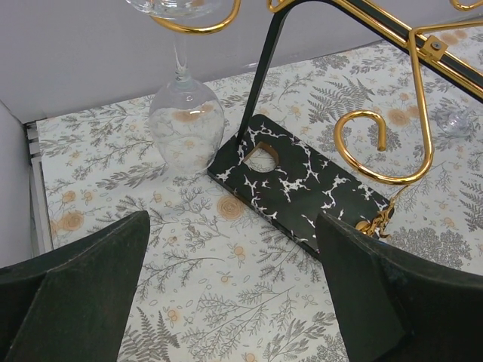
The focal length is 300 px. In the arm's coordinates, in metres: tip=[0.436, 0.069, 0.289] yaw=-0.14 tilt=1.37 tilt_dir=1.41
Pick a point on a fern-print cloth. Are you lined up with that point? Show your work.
Fern-print cloth: pixel (230, 292)
Spot straight below the gripper: (219, 293)
Error right in the image ≈ 0.015 m
Error up in the image ≈ 0.002 m
Image right, in the arm's axes = (cos(yaw), sin(yaw)) = (cos(-0.14), sin(-0.14)) = (0.990, -0.140)
Image up, in the arm's axes = (-sin(yaw), cos(yaw)) = (0.140, 0.990)
Move = error right · image right + error up · image up = 0.015 · (0.990, -0.140) + 0.002 · (0.140, 0.990) = (0.015, 0.000) m
Goal = tip + move = (0.436, 0.069) + (0.015, 0.000) = (0.451, 0.069) m
Distance to move = √(0.015² + 0.000²) = 0.015 m
Lined up (within 0.02 m)? 0.015 < 0.02, so yes
